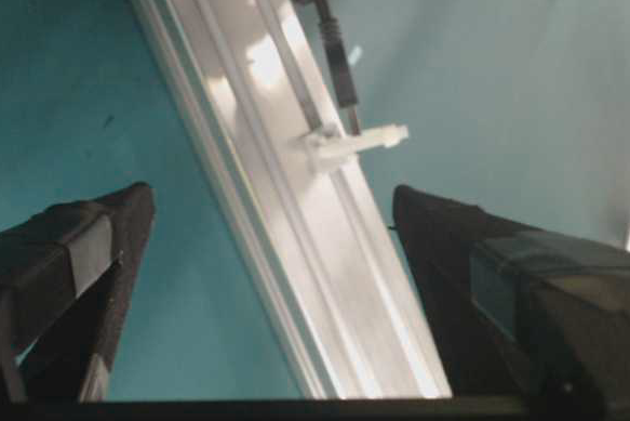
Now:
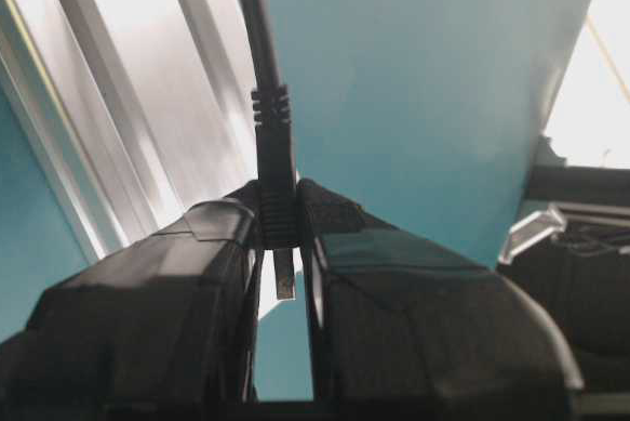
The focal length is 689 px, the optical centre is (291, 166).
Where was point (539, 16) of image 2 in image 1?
[605, 211]
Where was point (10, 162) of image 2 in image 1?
[267, 331]
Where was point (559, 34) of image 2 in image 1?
[624, 222]
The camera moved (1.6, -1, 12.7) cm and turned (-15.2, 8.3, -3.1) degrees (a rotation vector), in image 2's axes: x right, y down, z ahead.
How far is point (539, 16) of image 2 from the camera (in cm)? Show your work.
In image 1: (605, 211)
Lens distortion: small
Corrected for the turn = (605, 211) rotated by (15.2, -8.3, 3.1) degrees = (497, 42)
Disparity in x = 497 - 539 = -42 px
Pixels from centre = 497 - 291 = 206 px
Depth = (focal length · move right - pixels from centre · move ahead) / disparity = (689 · 1.6 - 206 · 12.7) / (-42) = (1102.4 - 2616.2) / (-42) = -1513.8 / (-42) = 36.0 cm
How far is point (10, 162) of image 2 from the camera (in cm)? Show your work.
In image 1: (267, 331)
Lens distortion: small
Corrected for the turn = (267, 331) rotated by (15.2, -8.3, 3.1) degrees = (163, 142)
Disparity in x = 163 - 10 = 153 px
Pixels from centre = 163 - 291 = -128 px
Depth = (focal length · move right - pixels from centre · move ahead) / disparity = (689 · 1.6 - (-128) · 12.7) / 153 = (1102.4 - (-1625.6)) / 153 = 2728 / 153 = 17.8 cm
